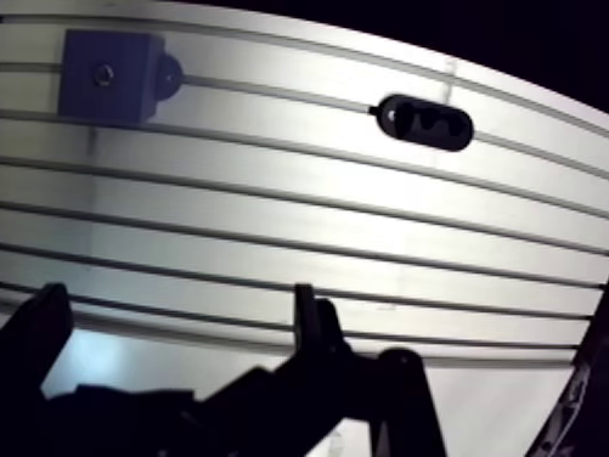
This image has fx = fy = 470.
Please determine whether the surface at (101, 288) is closer to the camera than the surface at (190, 415).
(a) No (b) Yes
(a) No
What depth does the camera see the surface at (477, 178) at?
(a) 482 millimeters (b) 857 millimeters (c) 1524 millimeters (d) 271 millimeters
(a) 482 millimeters
Say the depth of the surface at (464, 199).
(a) 488 millimeters (b) 698 millimeters
(a) 488 millimeters
the camera and the surface at (356, 125) less than 600 millimeters apart?
(a) No (b) Yes
(b) Yes
Give me the direct distance from the surface at (477, 178) to the surface at (528, 314).
(a) 46 millimeters (b) 99 millimeters (c) 213 millimeters (d) 21 millimeters
(c) 213 millimeters
Which is at a greater distance from the camera, the surface at (283, 46) or the surface at (528, 314)?
(a) the surface at (283, 46) (b) the surface at (528, 314)
(b) the surface at (528, 314)
